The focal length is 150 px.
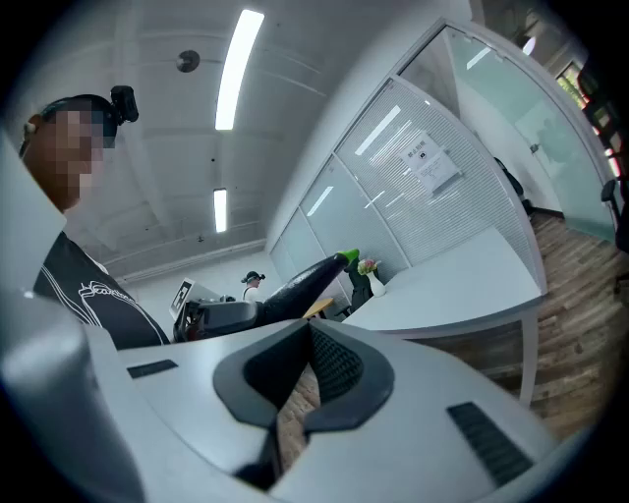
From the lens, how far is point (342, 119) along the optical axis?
151.2 centimetres

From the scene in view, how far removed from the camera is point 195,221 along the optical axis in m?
3.32

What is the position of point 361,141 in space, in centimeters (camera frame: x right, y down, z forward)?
(55.0, -123.4, 146.6)

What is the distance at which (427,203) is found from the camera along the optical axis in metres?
1.15

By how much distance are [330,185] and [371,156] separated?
2.350 ft

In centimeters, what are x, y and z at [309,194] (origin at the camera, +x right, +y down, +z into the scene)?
(-7.7, -92.1, 242.7)

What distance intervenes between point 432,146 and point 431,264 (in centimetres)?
102.9

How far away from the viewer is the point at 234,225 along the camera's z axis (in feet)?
13.46

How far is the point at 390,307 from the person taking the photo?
0.81 m

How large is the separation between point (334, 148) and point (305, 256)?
6.575ft

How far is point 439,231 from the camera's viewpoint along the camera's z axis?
111.8 centimetres

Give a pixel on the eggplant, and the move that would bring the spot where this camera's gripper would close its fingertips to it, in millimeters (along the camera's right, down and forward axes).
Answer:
(305, 279), offset (-3, -18, 60)

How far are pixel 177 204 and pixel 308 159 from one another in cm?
311.9

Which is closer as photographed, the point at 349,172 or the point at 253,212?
the point at 349,172

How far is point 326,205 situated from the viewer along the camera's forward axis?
2.18m

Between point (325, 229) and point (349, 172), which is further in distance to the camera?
point (325, 229)

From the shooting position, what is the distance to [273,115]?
83.00 inches
